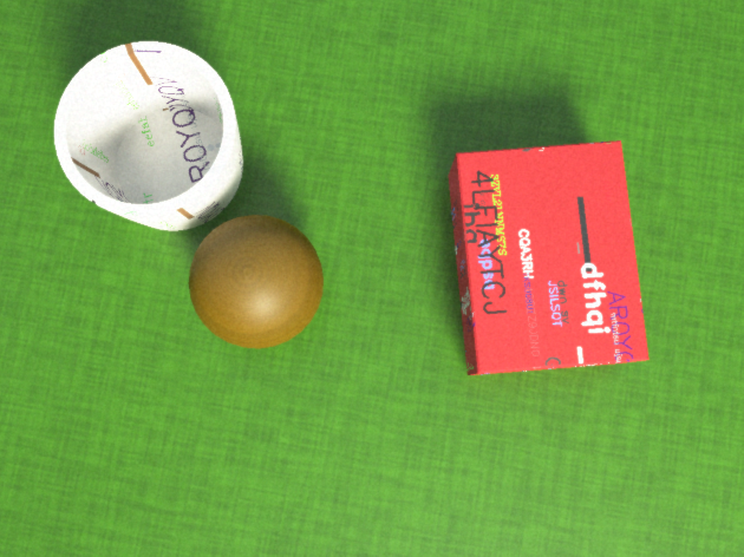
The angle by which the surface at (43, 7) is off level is 0°.
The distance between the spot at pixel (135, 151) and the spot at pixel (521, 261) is 19 cm.
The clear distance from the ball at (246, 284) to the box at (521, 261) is 6 cm.
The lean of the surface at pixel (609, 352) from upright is 90°.
